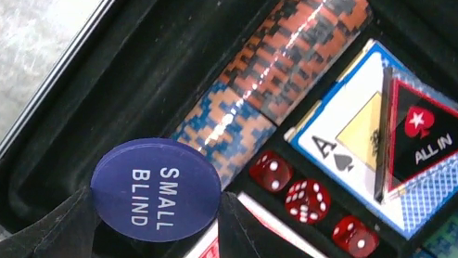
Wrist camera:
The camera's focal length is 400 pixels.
the blue round button width estimate = 0.05 metres.
the blue round button camera depth = 0.14 metres.
